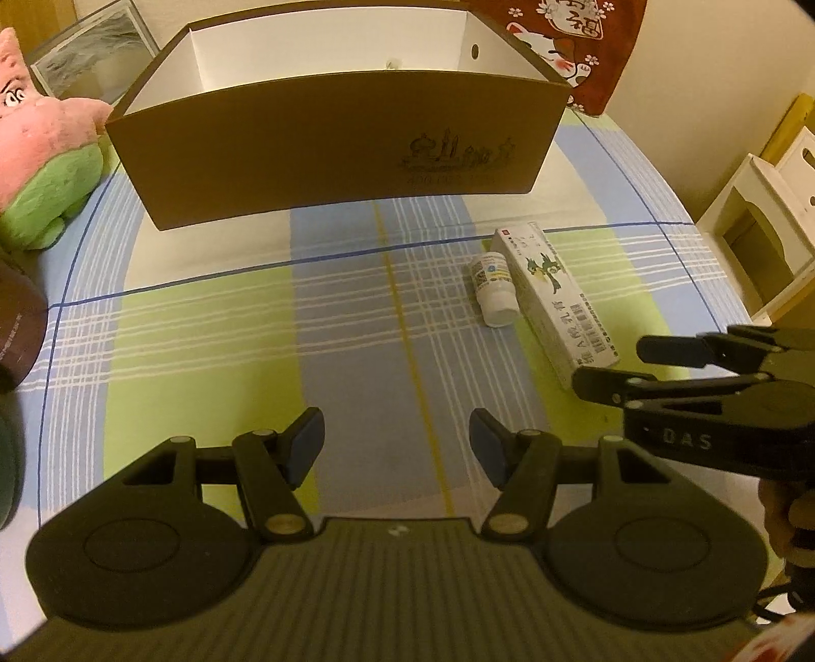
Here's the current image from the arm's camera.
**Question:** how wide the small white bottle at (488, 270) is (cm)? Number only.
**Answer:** 2.6

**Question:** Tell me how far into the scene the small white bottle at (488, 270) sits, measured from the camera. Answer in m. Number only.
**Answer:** 0.250

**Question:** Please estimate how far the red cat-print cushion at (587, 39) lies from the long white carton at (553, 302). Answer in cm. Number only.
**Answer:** 38.1

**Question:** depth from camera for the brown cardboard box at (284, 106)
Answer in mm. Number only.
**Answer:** 209

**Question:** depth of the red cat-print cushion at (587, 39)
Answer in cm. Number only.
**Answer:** 33.4

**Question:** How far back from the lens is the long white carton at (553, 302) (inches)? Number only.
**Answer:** 9.4

